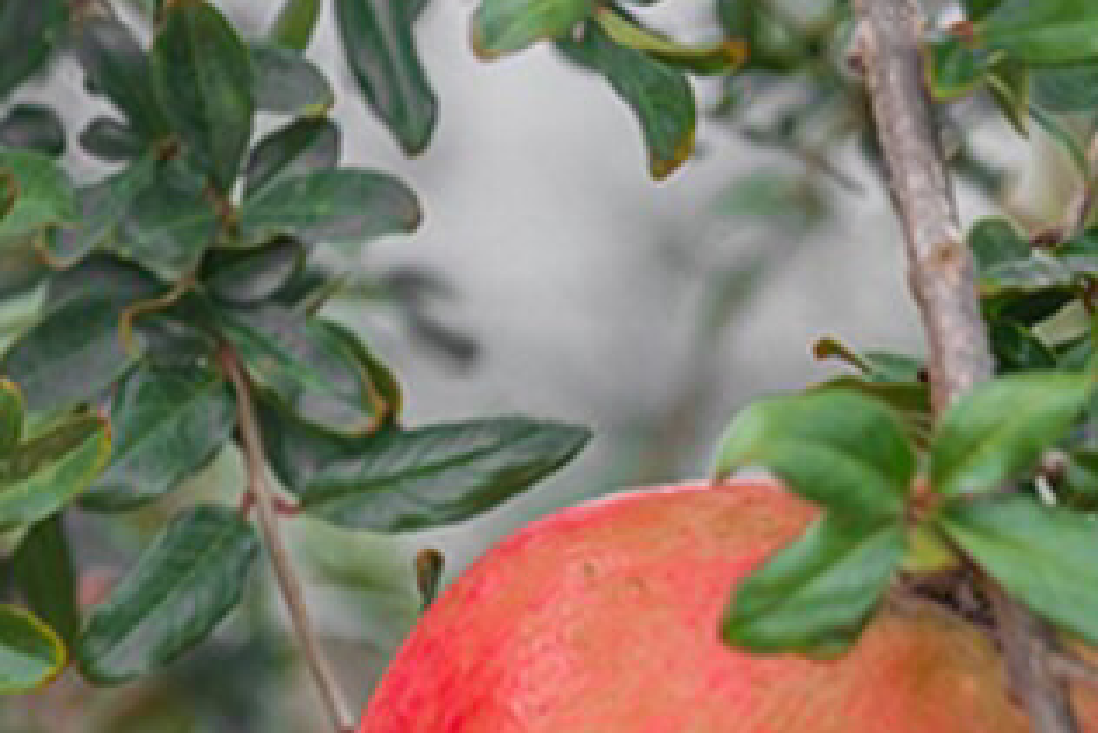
Q: Quick one: the surface at column 342, row 481 nearer the lens than the surface at column 693, row 717? Write 1 for yes and 0 for no.
A: 0
Q: Measure how far the surface at column 693, row 717 and the green leaf at column 436, row 470 are from each other.
A: ~0.112 m
Q: The surface at column 682, row 554 is it farther from camera than the surface at column 314, row 397? Write 1 for yes and 0 for no.
A: 0
